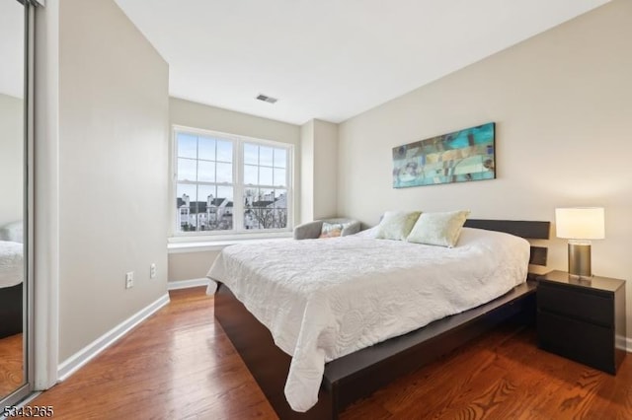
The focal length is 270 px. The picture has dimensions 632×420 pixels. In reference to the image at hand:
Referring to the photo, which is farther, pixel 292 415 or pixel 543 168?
pixel 543 168

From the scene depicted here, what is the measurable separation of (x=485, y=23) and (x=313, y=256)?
2.37 meters

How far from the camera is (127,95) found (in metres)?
2.29

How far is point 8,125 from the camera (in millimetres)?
1459

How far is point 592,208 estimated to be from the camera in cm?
185

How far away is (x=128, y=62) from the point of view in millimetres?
2283

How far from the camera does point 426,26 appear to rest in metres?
2.25

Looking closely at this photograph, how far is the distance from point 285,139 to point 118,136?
2799 millimetres

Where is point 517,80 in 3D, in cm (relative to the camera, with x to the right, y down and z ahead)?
(187, -120, 248)

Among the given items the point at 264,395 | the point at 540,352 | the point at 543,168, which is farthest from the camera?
the point at 543,168

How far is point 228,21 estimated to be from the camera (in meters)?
2.21

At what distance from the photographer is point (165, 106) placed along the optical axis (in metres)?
2.91

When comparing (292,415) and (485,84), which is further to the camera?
(485,84)

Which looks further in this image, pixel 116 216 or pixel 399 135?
pixel 399 135

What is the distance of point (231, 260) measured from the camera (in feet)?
7.01

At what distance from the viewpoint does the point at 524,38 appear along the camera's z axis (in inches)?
94.7

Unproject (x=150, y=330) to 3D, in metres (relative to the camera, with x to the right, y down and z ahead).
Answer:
(-1.41, 1.03, 2.28)

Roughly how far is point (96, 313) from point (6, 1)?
1.92 meters

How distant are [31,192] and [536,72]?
12.6ft

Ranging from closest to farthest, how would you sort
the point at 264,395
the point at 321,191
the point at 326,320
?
the point at 326,320, the point at 264,395, the point at 321,191

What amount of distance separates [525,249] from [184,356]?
284 centimetres

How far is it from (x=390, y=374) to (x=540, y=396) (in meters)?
0.95

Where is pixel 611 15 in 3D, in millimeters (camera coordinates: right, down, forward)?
(2200, -1451, 1988)
